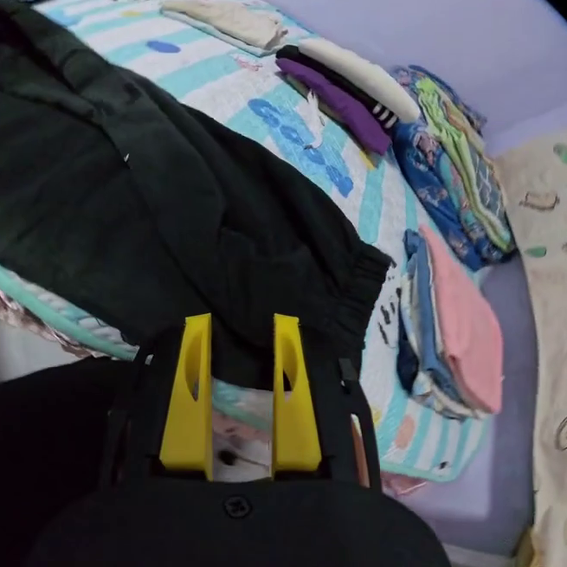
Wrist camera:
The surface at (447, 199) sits 25.5 inches from the camera.
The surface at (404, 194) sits 24.6 inches from the camera.
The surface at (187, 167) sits 7.9 inches from the camera.
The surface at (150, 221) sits 7.6 inches from the camera.
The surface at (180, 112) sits 8.8 inches from the camera.
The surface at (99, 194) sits 6.9 inches from the camera.
